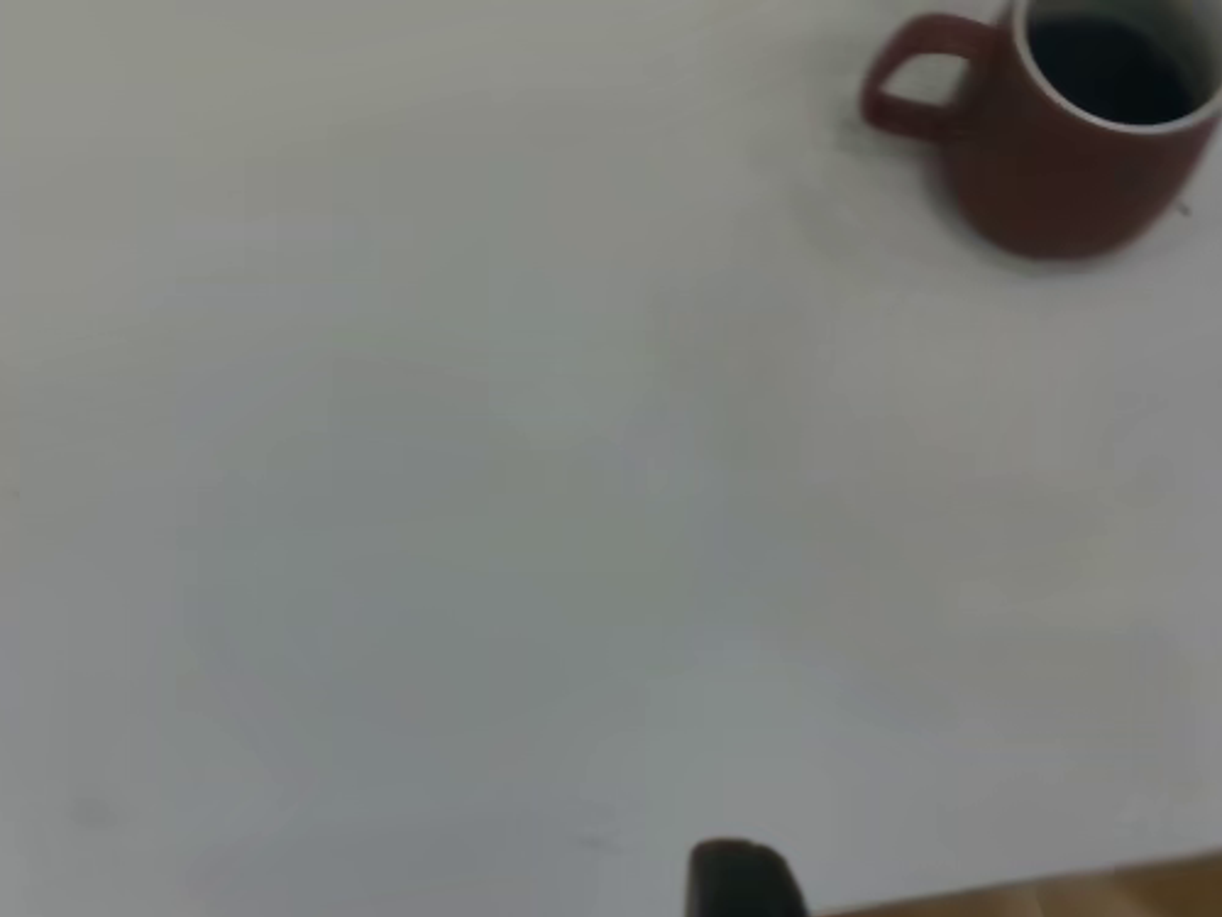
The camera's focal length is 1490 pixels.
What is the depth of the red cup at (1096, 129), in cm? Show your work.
Actual size ≈ 12.6 cm
Endpoints: (876, 129), (1218, 129)
Apparent size = 1218 - 876 = 342 px
Distance = focal length × actual size / apparent size = 1490 × 12.6 / 342 = 54.9 cm
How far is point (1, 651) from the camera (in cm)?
54.9
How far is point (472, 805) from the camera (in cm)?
53.1
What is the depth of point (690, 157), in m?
0.604
